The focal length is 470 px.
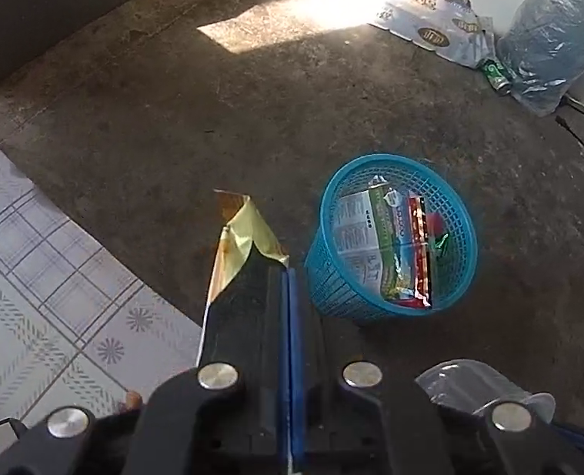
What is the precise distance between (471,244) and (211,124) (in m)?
0.523

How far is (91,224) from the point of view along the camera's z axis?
2.395 ft

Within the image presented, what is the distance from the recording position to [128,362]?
0.240m

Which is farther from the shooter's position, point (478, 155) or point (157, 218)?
point (478, 155)

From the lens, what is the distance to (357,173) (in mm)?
688

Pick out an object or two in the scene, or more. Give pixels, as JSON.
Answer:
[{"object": "yellow snack packet", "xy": [237, 260]}, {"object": "blue mesh trash basket", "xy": [391, 249]}]

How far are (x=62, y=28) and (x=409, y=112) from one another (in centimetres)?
80.0

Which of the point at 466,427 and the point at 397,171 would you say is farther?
the point at 397,171

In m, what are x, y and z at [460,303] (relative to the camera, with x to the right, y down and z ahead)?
(0.323, 0.134, 0.870)

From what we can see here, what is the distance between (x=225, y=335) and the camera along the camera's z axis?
9.6 centimetres

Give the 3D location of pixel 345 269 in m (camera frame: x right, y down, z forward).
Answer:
(0.067, 0.041, 0.600)

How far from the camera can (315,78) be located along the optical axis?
3.326 ft

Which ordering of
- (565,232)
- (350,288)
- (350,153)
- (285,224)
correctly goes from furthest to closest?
(565,232), (350,153), (285,224), (350,288)

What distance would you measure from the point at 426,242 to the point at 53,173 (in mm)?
616

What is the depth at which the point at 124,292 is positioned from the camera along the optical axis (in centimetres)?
25.9

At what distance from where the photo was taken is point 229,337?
95 mm

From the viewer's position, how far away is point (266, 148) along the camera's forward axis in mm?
893

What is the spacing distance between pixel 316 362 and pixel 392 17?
48.52 inches
